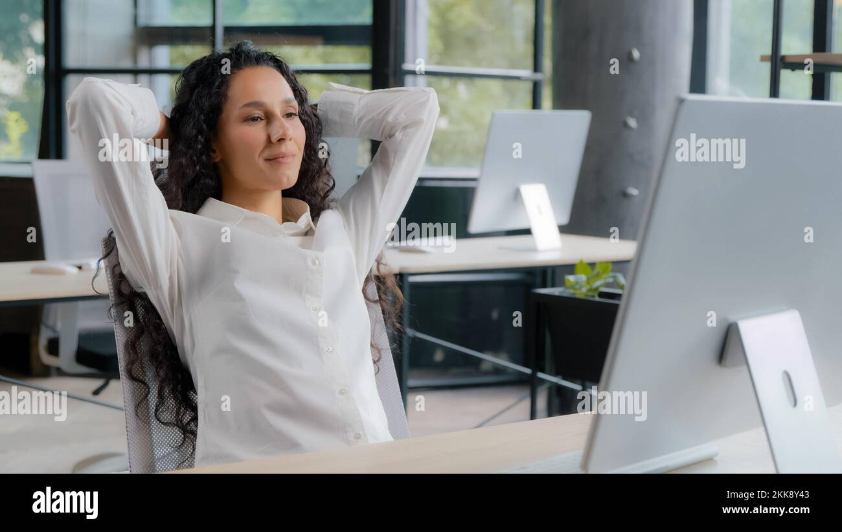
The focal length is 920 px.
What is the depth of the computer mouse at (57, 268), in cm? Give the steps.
Endpoints: (30, 270), (79, 268)
Physical size ≈ 14.8 cm
Size in the image = √((79 − 30)² + (270 − 268)²) = 49 px
Distance from the camera = focal length × physical size ÷ size in the image = 920 × 14.8 ÷ 49 = 277.9 cm
